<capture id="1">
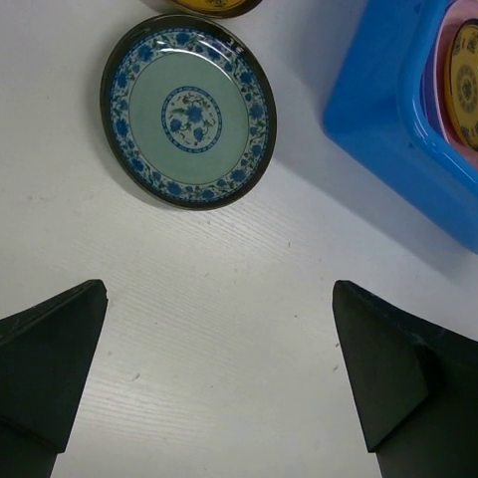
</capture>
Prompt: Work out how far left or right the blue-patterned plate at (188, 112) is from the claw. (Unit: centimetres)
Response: Left 3cm

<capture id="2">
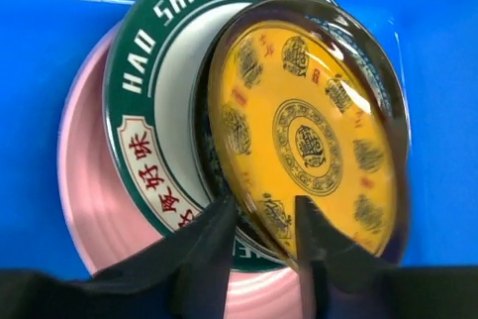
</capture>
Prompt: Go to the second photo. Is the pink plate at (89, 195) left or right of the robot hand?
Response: Left

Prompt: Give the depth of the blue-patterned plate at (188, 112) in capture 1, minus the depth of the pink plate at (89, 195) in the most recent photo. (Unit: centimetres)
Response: 15cm

